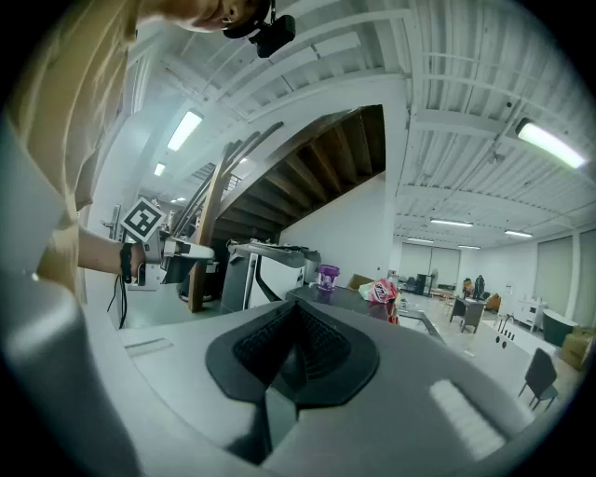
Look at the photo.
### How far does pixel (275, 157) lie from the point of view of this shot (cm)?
Depth: 128 cm.

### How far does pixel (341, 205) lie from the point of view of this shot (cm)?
Depth: 217 cm.

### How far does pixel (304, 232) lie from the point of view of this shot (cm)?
Depth: 241 cm.

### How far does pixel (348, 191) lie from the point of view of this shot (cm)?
Depth: 213 cm.

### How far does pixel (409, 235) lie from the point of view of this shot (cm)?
Depth: 455 cm.

